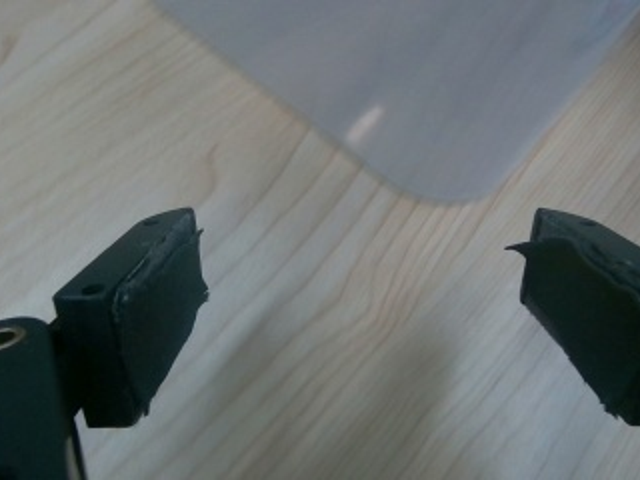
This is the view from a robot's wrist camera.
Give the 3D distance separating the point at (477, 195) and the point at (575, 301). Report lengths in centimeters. 6.7 centimetres or so.
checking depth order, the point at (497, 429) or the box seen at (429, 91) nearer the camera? It's the point at (497, 429).
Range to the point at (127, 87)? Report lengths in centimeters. I'd say 15.9 centimetres.
